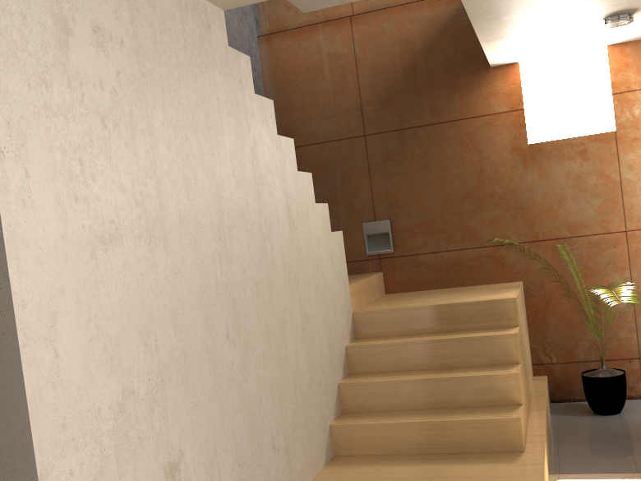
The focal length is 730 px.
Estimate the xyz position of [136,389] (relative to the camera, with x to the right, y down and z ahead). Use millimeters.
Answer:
(-591, 477, 2317)

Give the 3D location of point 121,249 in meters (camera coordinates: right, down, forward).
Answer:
(-0.64, 0.03, 2.33)

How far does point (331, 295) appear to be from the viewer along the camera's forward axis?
174 inches

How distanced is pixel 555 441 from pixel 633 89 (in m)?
2.50

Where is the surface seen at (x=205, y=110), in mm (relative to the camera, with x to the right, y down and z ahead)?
(-478, -540, 3053)

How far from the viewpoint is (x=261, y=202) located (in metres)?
3.52

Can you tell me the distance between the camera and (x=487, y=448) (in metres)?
3.83

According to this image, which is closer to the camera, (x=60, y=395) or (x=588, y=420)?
(x=60, y=395)

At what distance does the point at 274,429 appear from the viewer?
3332 millimetres

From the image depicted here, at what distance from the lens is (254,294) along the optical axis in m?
3.30

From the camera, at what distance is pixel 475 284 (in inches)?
218

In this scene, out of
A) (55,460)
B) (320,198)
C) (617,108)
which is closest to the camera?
(55,460)

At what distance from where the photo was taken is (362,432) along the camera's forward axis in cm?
403

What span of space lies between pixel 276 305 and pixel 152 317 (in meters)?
1.14

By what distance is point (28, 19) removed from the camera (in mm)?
2043

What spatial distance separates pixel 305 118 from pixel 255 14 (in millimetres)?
963

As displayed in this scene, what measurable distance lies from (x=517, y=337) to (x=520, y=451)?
72 cm

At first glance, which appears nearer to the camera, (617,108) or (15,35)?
(15,35)

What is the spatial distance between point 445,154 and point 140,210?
3.50m

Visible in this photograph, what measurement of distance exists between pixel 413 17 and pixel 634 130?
1.81 m

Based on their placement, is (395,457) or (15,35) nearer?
(15,35)

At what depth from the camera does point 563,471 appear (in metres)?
3.99

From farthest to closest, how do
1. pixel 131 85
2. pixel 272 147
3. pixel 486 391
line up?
pixel 486 391 → pixel 272 147 → pixel 131 85
